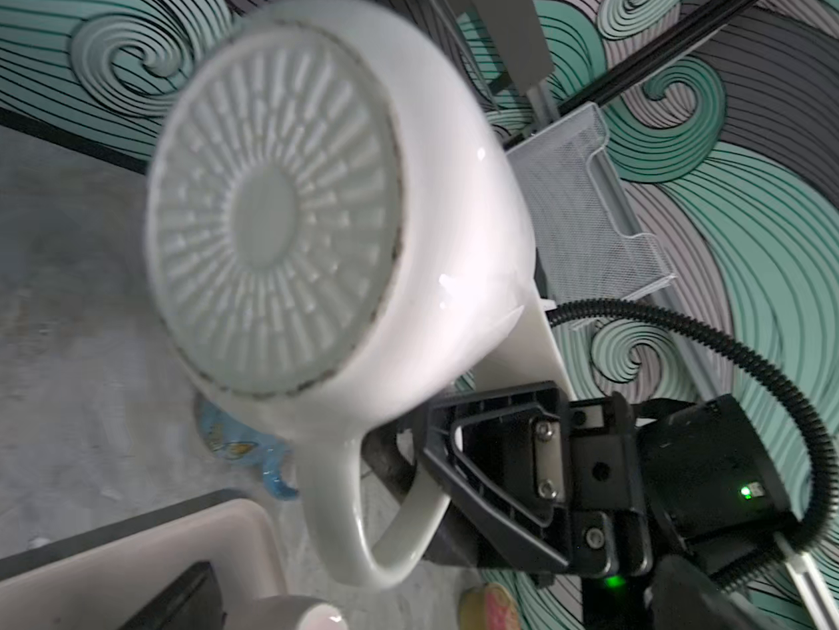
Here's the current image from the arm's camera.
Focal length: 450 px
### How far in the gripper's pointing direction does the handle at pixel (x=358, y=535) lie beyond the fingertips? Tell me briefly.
Still 1.2cm.

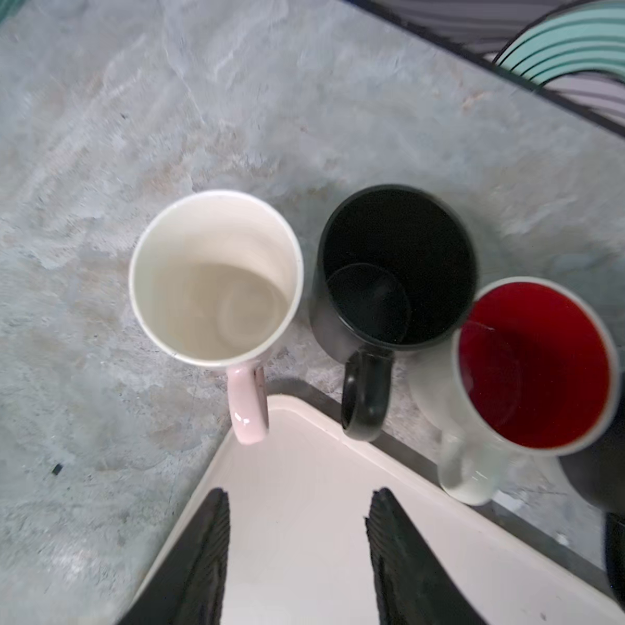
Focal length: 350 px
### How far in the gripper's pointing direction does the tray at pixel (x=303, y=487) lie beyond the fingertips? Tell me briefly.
Still 9.6cm.

